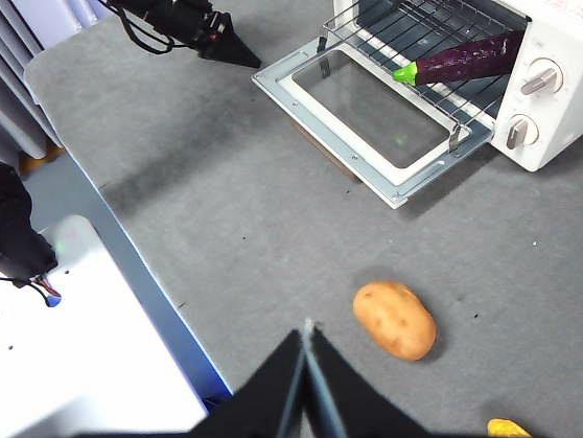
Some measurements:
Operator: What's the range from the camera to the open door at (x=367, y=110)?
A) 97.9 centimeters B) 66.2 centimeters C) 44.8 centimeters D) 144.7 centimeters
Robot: B
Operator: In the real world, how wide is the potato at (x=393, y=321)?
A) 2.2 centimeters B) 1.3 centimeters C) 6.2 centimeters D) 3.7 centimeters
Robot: C
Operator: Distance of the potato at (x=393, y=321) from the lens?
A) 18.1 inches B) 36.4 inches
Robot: A
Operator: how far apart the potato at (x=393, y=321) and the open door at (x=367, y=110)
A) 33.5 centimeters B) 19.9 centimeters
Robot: A
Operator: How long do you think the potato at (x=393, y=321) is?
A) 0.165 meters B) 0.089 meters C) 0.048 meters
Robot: B
